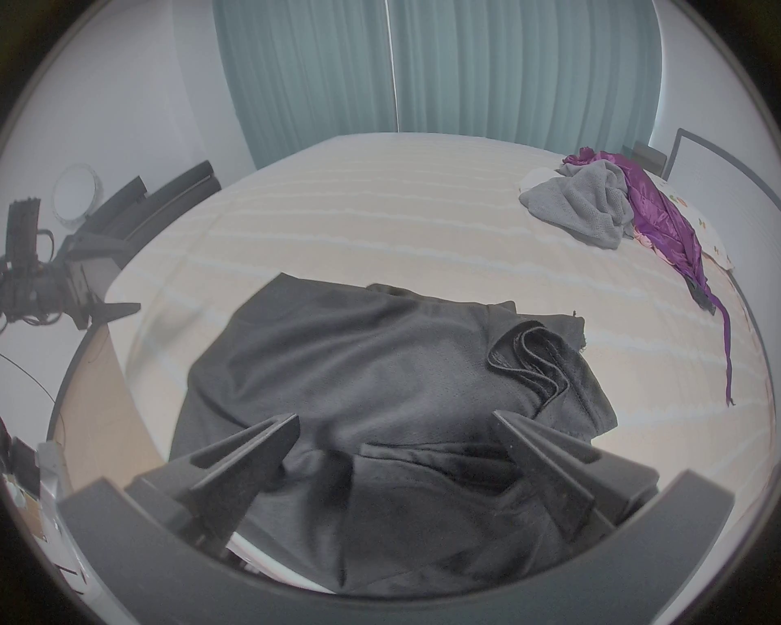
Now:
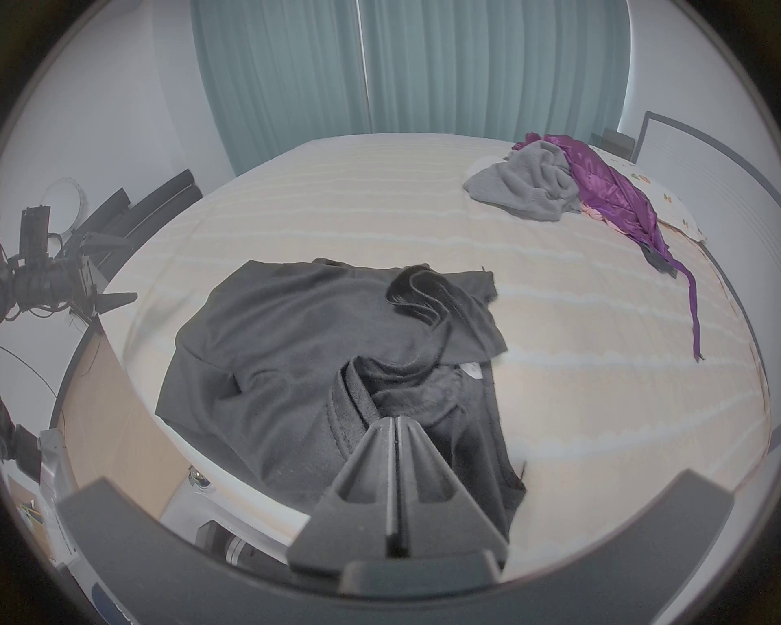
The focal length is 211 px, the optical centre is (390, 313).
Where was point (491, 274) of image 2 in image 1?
[582, 320]
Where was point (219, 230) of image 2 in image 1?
[240, 228]
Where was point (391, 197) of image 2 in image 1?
[445, 206]
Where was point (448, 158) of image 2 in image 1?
[492, 164]
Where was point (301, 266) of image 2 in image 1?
[354, 292]
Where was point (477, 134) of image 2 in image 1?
[508, 139]
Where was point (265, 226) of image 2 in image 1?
[296, 229]
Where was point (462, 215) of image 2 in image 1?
[528, 235]
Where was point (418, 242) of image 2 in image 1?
[489, 267]
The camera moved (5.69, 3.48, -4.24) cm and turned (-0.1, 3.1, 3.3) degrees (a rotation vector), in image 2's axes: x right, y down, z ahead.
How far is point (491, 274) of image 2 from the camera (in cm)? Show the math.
In image 1: (582, 320)
Lens distortion: too large to triangulate
Depth: about 19.4 cm
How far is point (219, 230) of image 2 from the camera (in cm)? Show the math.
In image 1: (240, 228)
Lens distortion: too large to triangulate
Depth: about 36.3 cm
